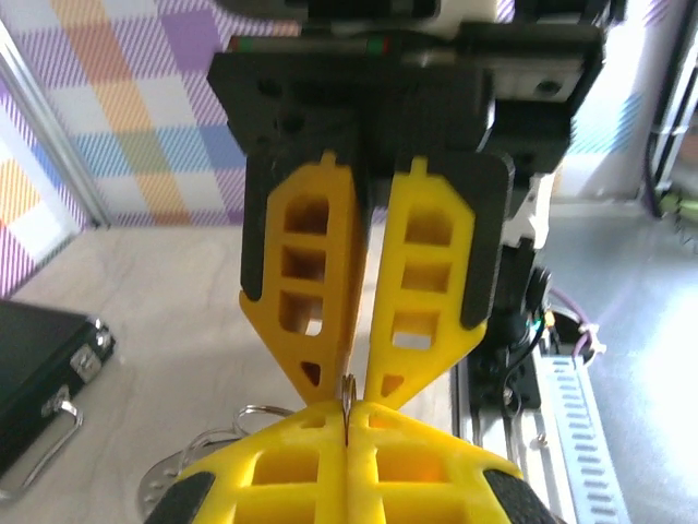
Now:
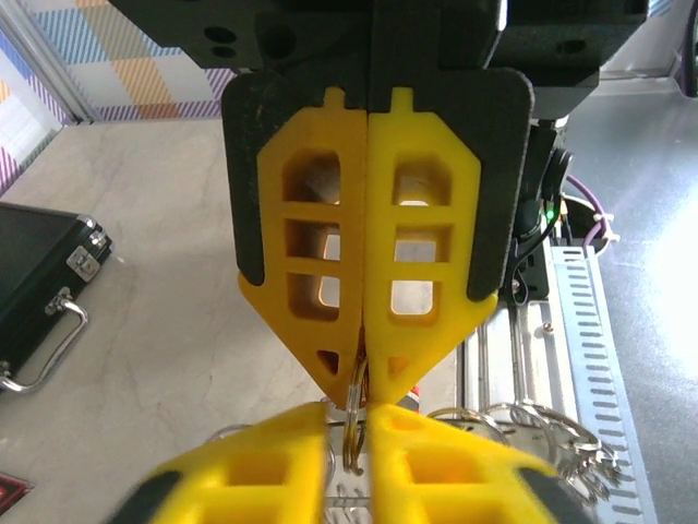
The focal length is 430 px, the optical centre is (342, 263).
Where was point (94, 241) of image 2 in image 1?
[99, 342]
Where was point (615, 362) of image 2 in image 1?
[613, 479]
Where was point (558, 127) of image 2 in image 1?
[536, 248]
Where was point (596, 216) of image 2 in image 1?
[581, 329]
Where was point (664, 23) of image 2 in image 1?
[626, 156]
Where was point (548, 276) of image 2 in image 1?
[539, 387]
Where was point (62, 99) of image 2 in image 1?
[85, 206]
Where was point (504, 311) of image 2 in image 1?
[499, 421]
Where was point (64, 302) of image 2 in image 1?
[61, 403]
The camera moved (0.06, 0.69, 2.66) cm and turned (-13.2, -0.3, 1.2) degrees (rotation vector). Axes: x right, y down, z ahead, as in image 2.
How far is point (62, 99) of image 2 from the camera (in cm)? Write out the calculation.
Match in image 1: (85, 206)
Lens distortion: small
With the camera's turn undone = (85, 206) rotated by (13.2, 0.3, -1.2) degrees = (71, 106)
Disparity in x = 71 - 62 = 9 px, too small to triangulate
Depth: about 81.3 cm
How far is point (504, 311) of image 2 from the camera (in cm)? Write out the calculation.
Match in image 1: (499, 421)
Lens distortion: small
With the camera's turn undone = (499, 421) rotated by (13.2, 0.3, -1.2) degrees = (495, 313)
Disparity in x = 495 - 504 = -9 px, too small to triangulate
Depth: about 42.2 cm
